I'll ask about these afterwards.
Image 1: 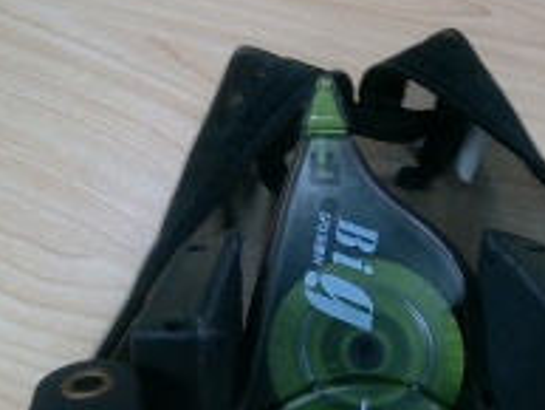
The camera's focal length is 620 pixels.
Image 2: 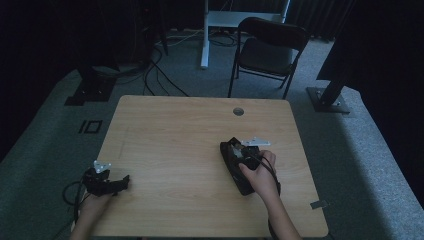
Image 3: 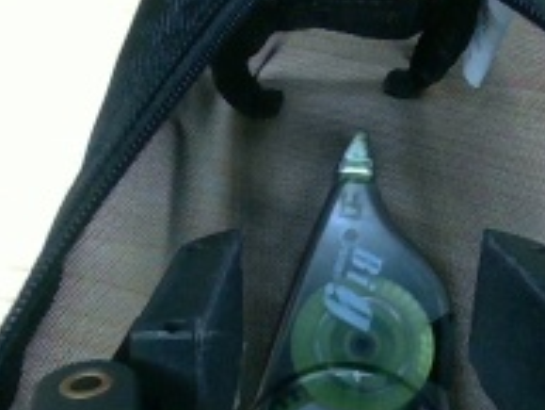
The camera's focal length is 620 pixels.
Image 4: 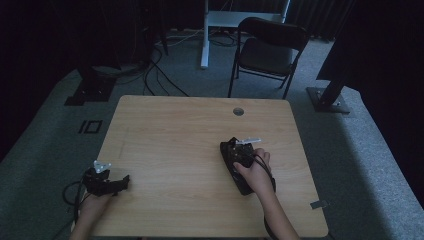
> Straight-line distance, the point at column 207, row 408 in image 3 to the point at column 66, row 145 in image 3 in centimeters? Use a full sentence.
The distance of the point at column 207, row 408 in image 3 from the point at column 66, row 145 in image 3 is about 12.1 centimetres.
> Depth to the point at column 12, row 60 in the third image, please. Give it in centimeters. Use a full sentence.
Looking through the camera, the point at column 12, row 60 in the third image is about 18.8 centimetres away.
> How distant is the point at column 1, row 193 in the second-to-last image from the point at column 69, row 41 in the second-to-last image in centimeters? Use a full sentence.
The point at column 1, row 193 in the second-to-last image lies at a distance from the point at column 69, row 41 in the second-to-last image of about 5.1 centimetres.
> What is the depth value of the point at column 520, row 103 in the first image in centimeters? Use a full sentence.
The camera depth at the point at column 520, row 103 in the first image is 22.3 centimetres.
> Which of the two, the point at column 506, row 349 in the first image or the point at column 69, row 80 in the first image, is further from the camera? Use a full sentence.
Comparing the point at column 69, row 80 in the first image and the point at column 506, row 349 in the first image, the more distant object is the point at column 69, row 80 in the first image.
